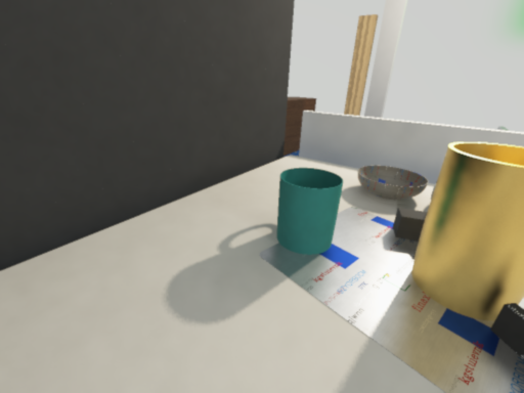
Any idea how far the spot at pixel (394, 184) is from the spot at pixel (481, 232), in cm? Roughly 40.5 centimetres.
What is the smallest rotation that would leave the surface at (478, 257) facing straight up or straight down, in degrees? Roughly 89 degrees.
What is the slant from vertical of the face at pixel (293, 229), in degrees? Roughly 1 degree.
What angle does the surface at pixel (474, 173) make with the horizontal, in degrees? Roughly 90 degrees.
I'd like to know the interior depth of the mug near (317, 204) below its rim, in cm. Roughly 10.0 centimetres.
